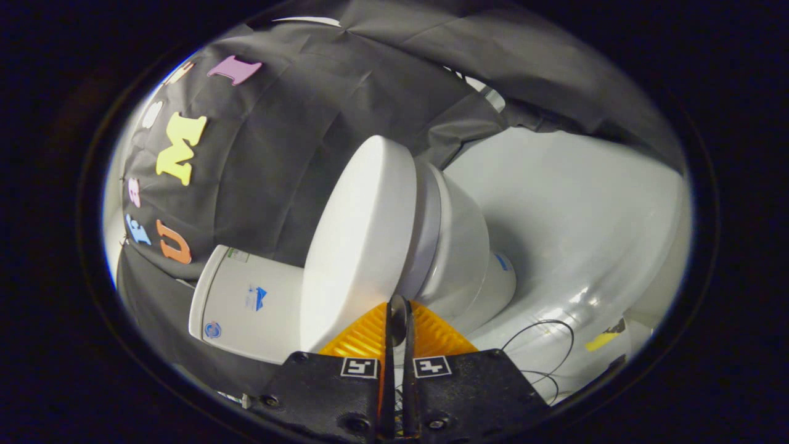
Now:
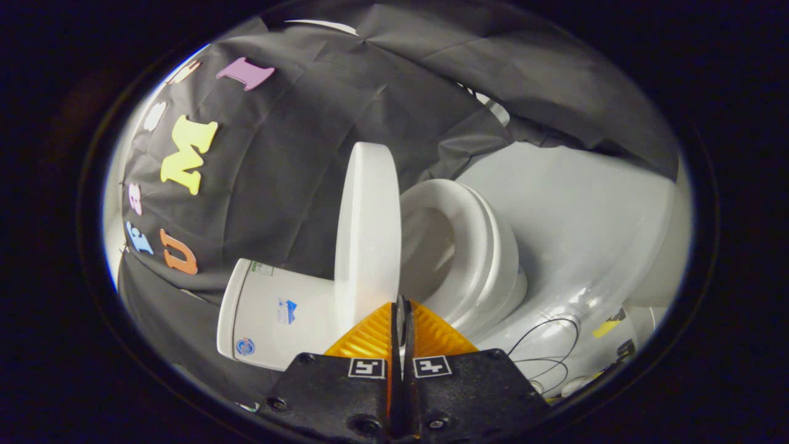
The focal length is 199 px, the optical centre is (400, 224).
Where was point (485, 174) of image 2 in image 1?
[478, 161]
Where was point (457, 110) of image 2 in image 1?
[446, 95]
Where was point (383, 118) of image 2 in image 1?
[369, 105]
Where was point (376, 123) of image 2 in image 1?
[362, 110]
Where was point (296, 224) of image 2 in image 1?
[283, 214]
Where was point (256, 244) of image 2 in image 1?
[245, 233]
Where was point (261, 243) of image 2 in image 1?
[249, 232]
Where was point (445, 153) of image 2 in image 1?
[435, 139]
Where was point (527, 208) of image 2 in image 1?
[519, 196]
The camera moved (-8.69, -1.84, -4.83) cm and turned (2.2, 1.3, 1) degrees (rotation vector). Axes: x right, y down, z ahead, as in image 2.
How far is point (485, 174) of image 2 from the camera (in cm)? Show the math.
Match in image 1: (478, 161)
Lens distortion: too large to triangulate
Depth by eye ≈ 85.1 cm
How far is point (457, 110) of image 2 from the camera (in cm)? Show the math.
Match in image 1: (446, 95)
Lens distortion: too large to triangulate
Depth by eye ≈ 76.6 cm
